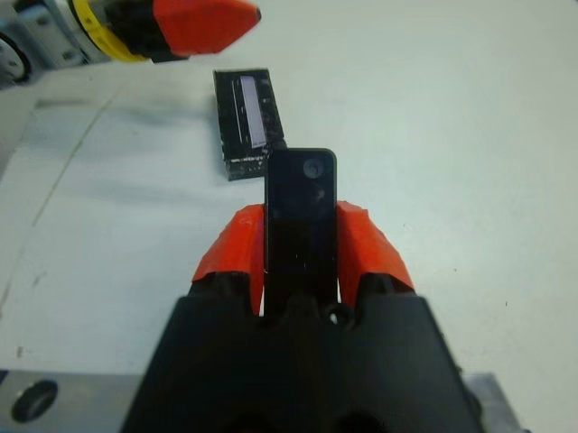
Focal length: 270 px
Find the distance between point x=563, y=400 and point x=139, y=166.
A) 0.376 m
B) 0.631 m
A
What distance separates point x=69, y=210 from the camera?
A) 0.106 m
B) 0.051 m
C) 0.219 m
C
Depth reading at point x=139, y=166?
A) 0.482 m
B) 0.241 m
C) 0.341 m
B
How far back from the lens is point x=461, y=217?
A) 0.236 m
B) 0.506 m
A
